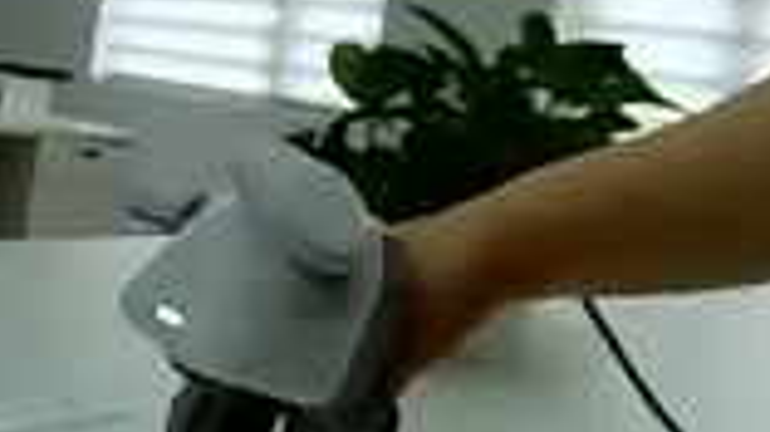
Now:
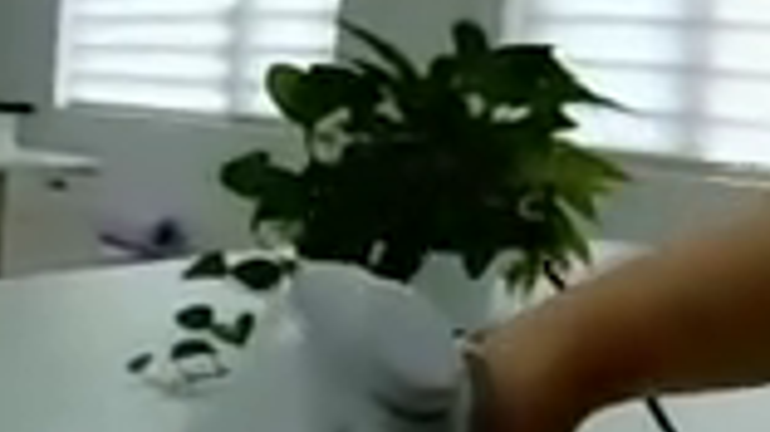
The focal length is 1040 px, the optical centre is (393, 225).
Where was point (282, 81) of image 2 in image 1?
[346, 59]
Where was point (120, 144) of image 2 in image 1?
[155, 119]
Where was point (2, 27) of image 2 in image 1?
out of view
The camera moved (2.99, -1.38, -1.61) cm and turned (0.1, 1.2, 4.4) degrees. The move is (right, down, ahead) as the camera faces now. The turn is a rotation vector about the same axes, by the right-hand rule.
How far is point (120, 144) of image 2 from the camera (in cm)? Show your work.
Match in image 1: (155, 119)
Lens distortion: too large to triangulate
Estimated depth ≈ 407.7 cm
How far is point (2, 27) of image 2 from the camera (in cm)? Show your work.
Match in image 1: out of view, so can't triangulate
Estimated depth ≈ 464.6 cm
